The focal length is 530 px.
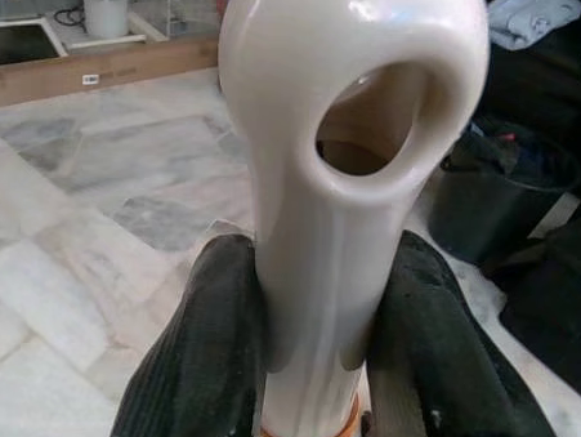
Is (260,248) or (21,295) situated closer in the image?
(260,248)

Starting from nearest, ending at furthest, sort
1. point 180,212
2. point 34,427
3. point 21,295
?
point 34,427 < point 21,295 < point 180,212

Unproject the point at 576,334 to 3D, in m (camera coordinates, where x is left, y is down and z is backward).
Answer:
(-0.562, 0.228, -1.024)

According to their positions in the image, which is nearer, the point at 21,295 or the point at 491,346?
the point at 491,346

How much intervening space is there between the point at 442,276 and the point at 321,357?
0.024 metres

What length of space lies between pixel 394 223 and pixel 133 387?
0.041m

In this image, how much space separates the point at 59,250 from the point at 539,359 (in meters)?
1.036

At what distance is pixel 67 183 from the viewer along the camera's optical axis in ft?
4.048

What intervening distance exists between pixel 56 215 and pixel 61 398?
450 mm

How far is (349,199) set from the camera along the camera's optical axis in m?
0.065

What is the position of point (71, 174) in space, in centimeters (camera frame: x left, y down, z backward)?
(53.1, -10.5, -126.0)

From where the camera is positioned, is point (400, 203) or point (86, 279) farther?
point (86, 279)

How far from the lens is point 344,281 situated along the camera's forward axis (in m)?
0.074

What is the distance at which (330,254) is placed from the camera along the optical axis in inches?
2.76

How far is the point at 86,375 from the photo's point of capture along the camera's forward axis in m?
0.889

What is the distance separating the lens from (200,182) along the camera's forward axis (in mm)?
1324

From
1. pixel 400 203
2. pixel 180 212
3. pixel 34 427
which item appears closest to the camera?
pixel 400 203

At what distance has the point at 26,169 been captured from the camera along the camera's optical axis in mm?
1246

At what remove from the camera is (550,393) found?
1.040 meters

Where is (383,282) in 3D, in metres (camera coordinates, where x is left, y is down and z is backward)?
(-0.014, 0.010, -0.079)

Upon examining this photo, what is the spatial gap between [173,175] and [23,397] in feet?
2.123

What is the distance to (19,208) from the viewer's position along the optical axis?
1.147m

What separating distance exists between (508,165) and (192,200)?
725mm
